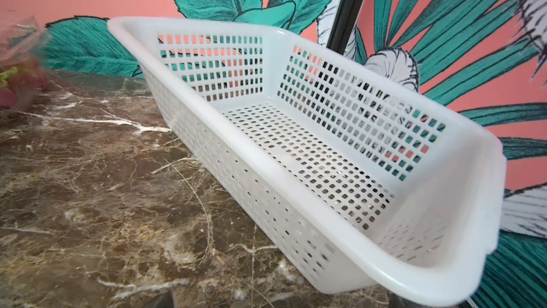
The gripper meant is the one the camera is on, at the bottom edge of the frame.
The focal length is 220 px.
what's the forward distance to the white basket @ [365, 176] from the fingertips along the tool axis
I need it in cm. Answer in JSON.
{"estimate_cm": 21.3}
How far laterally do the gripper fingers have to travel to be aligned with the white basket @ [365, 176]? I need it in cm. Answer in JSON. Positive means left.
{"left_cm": -11.8}
